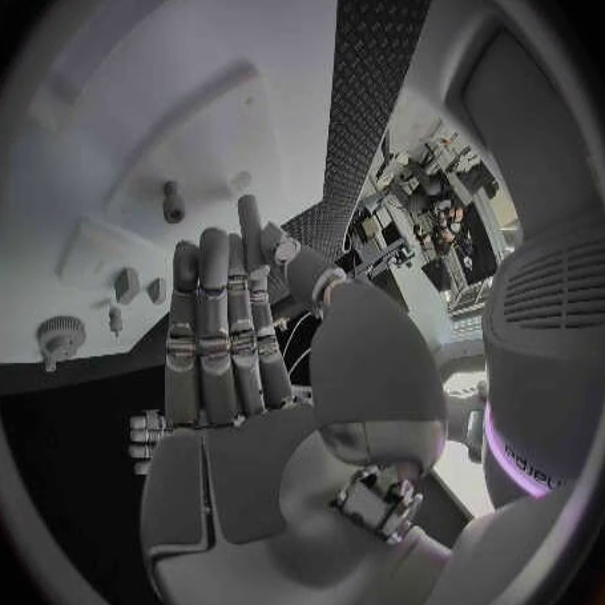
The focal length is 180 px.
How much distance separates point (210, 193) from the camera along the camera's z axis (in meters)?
0.112

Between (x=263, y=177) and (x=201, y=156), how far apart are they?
0.059 m

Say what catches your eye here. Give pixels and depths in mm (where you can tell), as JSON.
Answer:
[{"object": "small peg", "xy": [173, 201], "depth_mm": 80}, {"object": "gear", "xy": [60, 335]}]

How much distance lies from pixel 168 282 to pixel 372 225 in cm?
142.5

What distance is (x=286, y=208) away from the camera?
0.632ft

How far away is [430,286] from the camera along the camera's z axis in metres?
2.839

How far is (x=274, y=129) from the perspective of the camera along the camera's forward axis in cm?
9.9

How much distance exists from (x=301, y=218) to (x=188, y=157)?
0.177 m

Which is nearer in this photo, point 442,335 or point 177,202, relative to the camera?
point 177,202

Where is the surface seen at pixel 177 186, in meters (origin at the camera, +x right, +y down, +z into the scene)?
(-0.079, -0.059, 0.087)

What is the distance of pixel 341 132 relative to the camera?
0.443 ft

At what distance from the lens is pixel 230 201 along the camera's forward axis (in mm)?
132

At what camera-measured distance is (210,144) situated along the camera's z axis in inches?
3.16

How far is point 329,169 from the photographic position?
178mm

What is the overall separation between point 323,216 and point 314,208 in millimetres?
45

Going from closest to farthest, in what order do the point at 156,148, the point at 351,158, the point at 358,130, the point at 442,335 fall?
the point at 156,148
the point at 358,130
the point at 351,158
the point at 442,335

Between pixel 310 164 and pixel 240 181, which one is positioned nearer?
pixel 240 181

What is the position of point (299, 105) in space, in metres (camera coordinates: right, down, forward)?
(-0.001, -0.106, 0.092)
